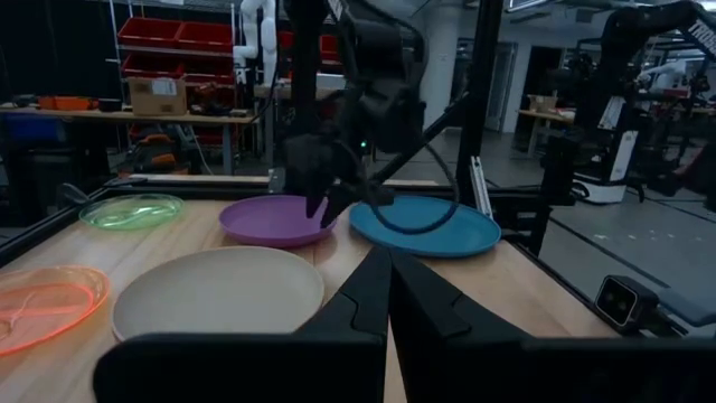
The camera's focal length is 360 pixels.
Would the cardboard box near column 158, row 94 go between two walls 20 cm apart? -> No.
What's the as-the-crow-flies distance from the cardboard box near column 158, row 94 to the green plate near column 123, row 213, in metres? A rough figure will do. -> Approx. 2.78 m.
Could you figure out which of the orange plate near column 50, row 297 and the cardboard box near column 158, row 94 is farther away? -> The cardboard box.
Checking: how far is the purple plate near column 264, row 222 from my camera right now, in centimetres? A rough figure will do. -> Approx. 64 cm.
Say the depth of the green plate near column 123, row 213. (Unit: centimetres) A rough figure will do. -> Approx. 63 cm.
